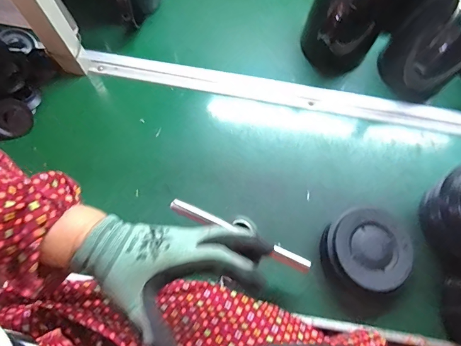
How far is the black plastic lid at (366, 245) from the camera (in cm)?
50.9
